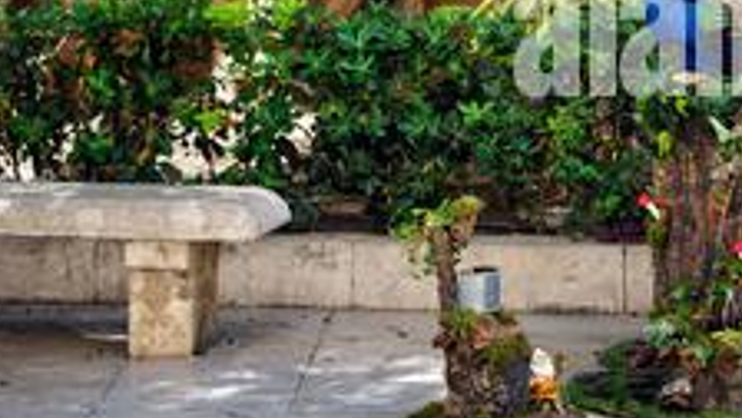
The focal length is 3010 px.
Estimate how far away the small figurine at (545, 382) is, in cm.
895.3
